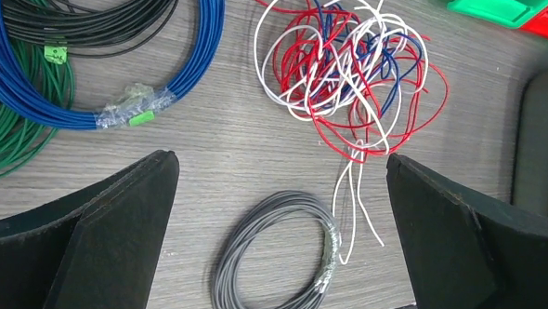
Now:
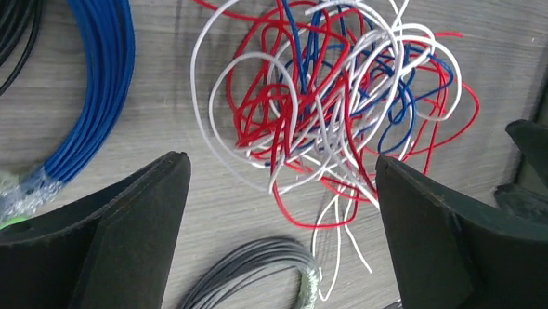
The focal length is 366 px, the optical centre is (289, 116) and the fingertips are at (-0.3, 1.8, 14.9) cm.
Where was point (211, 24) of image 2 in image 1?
[266, 14]
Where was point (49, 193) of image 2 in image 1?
[169, 101]
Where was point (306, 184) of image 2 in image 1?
[327, 151]
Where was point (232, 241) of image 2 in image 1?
[271, 186]
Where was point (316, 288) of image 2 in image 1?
[336, 247]
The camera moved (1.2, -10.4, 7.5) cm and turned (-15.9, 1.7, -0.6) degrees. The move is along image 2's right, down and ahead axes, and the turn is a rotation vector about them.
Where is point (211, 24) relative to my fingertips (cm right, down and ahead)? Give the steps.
Match in image 1: (266, 14)
Lens distortion: small
Corrected for the turn = (266, 14) rotated by (15.9, -1.7, 0.6) degrees = (253, -109)
Shift in y = -109 − 24 = -133 px
Pixels from centre = -109 − 116 = -225 px
Depth = (focal length × move down − pixels from centre × move ahead) ÷ shift = (366 × (-10.4) − (-225) × 7.5) ÷ (-133) = (-3806.4 − (-1687.5)) ÷ (-133) = -2118.9 ÷ (-133) = 15.9 cm
Right of the camera = (x − centre x) × depth ÷ focal length = (211 − 289) × 15.9 ÷ 366 = -3.4 cm
Down from the camera = (y − centre y) × depth ÷ focal length = (24 − 116) × 15.9 ÷ 366 = -4.0 cm
From the fingertips = (right, down, depth) − fingertips = (-3.4, -4.0, 15.9) − (-0.3, 1.8, 14.9) = (-3.1, -5.8, 1.0) cm
Between the fingers? no
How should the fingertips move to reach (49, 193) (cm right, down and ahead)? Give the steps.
Match in image 1: (169, 101)
Lens distortion: small
Corrected for the turn = (169, 101) rotated by (15.9, -1.7, 0.6) degrees = (151, -7)
Shift in y = -7 − 193 = -200 px
Pixels from centre = -7 − 116 = -123 px
Depth = (focal length × move down − pixels from centre × move ahead) ÷ shift = (366 × (-10.4) − (-123) × 7.5) ÷ (-200) = (-3806.4 − (-922.5)) ÷ (-200) = -2883.9 ÷ (-200) = 14.4 cm
Right of the camera ≈ -9.6 cm
Down from the camera ≈ 3.1 cm
From the fingertips = (right, down, depth) − fingertips = (-9.6, 3.1, 14.4) − (-0.3, 1.8, 14.9) = (-9.3, 1.3, -0.5) cm
Between the fingers? no
